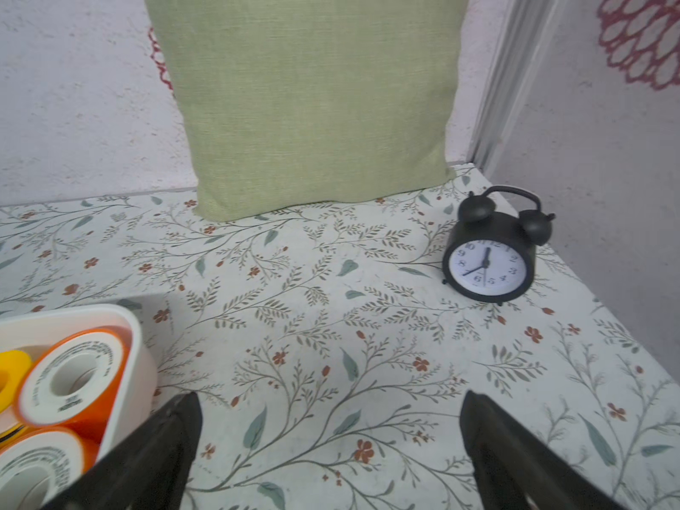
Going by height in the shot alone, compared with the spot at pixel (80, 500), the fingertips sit higher.
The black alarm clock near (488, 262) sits 0.264 meters from the gripper's fingertips.
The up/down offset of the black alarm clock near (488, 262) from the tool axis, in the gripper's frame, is 0.057 meters down.
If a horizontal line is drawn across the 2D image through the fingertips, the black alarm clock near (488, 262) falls above it.
